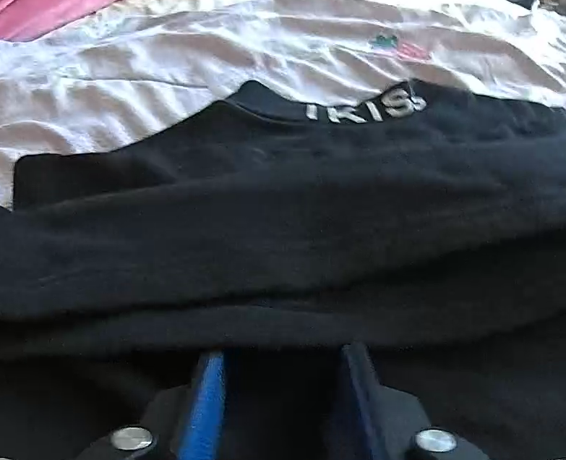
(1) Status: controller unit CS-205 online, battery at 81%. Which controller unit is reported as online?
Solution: The controller unit reported as online is CS-205.
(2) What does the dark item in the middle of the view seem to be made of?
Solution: It seems to be made of soft fabric.
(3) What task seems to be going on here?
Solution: It looks like a piece of clothing is being folded or straightened out.
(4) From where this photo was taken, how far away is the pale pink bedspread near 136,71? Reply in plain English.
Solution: The scene depth at the pale pink bedspread near 136,71 is 33.9 cm.
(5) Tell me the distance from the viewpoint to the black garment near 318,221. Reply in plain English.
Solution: The distance between the lens and the black garment near 318,221 is 14.2 cm.
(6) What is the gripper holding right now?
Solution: Nothing that can be seen
